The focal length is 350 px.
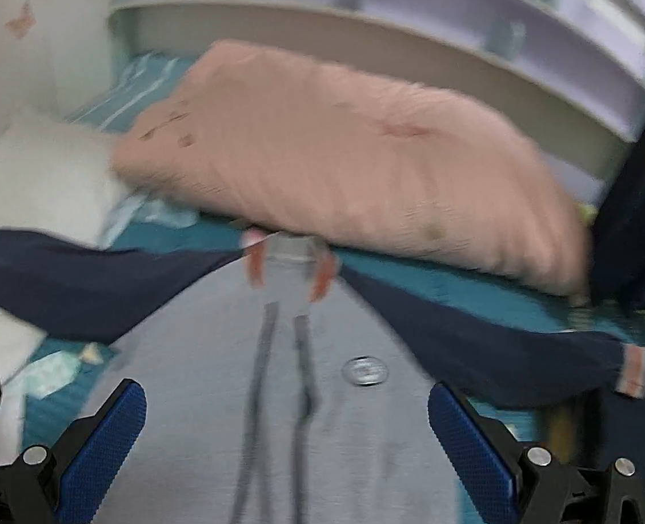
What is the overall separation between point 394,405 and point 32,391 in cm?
48.5

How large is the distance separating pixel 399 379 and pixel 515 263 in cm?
33.7

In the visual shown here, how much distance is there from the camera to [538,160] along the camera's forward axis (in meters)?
0.663

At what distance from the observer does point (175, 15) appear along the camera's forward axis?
0.838m

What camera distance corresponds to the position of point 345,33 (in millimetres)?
846

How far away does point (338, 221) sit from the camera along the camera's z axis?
0.582m

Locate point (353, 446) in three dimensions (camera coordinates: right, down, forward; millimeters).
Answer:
(41, 217, 379)

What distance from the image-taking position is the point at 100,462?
0.071 meters

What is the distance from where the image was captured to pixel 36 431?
286 millimetres

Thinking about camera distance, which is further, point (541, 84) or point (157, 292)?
point (541, 84)

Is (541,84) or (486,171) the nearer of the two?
(486,171)

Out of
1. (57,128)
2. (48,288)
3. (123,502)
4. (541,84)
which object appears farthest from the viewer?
(541,84)

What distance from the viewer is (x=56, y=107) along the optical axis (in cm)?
68.1

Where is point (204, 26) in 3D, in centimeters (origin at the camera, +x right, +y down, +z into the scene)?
(-33.7, -73.3, 86.2)

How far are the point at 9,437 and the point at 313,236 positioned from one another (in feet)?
1.843

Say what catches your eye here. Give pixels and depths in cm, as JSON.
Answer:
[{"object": "bed", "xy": [543, 307], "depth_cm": 65.0}]

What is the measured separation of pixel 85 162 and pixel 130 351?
382 millimetres

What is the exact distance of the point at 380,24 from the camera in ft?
2.645
